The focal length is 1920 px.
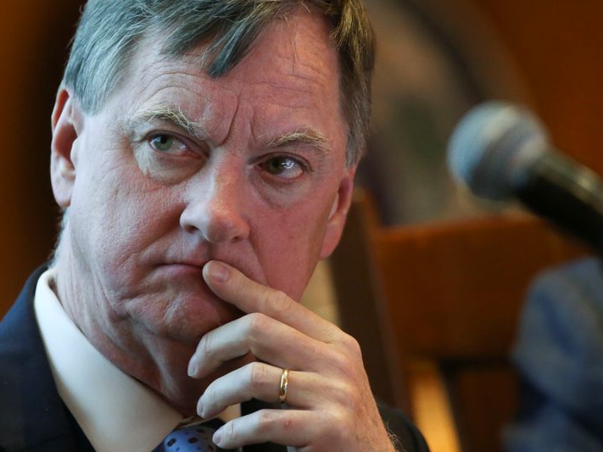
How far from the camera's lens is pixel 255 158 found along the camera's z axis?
9.14 feet

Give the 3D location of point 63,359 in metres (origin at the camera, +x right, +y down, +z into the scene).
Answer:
(-0.36, 0.20, 2.89)

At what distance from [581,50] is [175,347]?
792 centimetres

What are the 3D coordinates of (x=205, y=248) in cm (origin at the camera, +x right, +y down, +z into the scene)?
(-13, 3, 266)

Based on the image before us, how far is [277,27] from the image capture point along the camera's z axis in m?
2.79

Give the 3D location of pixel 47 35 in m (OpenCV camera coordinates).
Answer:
(-0.51, -0.38, 3.83)

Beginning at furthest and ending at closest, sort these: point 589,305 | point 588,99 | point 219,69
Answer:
point 588,99, point 589,305, point 219,69

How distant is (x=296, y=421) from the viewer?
102 inches

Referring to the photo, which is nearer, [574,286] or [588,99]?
[574,286]

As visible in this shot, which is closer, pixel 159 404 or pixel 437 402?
pixel 159 404

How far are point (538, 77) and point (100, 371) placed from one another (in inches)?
311

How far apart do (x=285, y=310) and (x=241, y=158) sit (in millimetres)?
227

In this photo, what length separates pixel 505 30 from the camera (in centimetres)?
1057

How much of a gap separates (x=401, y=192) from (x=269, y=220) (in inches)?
320

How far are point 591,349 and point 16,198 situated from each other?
6.63 feet

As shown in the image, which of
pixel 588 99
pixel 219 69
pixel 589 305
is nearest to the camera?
pixel 219 69

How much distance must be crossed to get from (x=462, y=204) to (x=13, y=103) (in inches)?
277

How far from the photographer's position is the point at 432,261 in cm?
590

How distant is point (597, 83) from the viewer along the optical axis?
34.0 ft

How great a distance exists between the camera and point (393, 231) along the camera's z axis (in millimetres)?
6087

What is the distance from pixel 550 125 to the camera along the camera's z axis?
34.1ft

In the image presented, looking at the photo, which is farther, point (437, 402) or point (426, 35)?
point (426, 35)

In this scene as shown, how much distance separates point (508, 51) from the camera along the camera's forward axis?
10.6m
